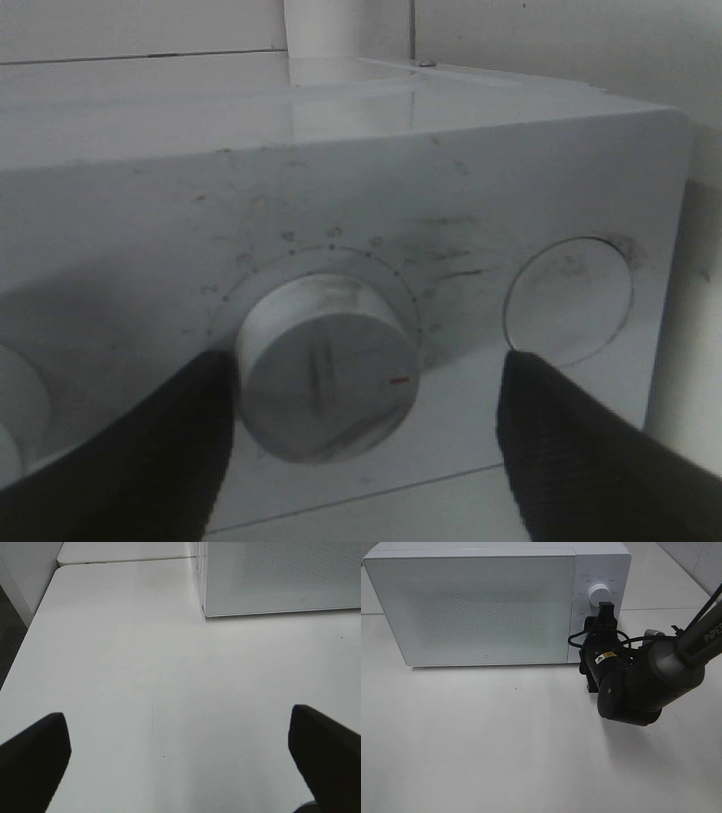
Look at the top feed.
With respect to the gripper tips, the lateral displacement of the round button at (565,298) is 5.0 cm to the right.
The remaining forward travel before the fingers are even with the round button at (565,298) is 2.2 cm.
